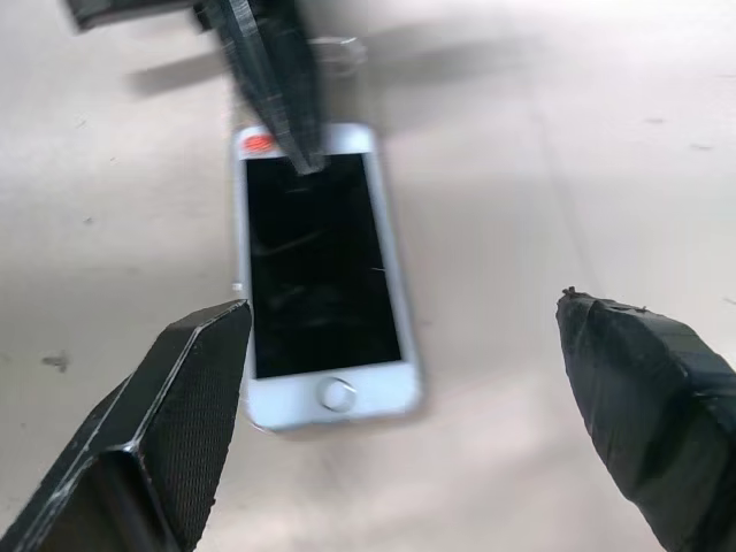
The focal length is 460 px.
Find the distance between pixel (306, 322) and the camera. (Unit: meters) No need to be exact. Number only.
0.15
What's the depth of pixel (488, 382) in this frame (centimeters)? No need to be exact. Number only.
16
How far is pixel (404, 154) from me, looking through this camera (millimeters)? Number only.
185
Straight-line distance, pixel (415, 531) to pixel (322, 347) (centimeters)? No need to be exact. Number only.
6
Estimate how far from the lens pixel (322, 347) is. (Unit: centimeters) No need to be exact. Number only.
15
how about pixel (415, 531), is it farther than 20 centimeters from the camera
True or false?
false
